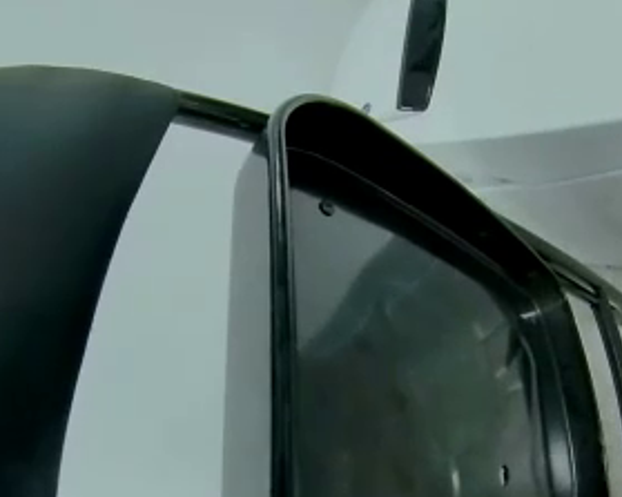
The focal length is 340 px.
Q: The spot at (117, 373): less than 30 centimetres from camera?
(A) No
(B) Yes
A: A
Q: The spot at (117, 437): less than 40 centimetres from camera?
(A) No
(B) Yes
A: A
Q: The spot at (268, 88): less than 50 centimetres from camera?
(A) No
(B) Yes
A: A
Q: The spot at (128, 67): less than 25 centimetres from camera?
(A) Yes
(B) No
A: B
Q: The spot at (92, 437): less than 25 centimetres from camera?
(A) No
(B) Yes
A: A
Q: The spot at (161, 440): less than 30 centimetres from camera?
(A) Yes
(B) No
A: B
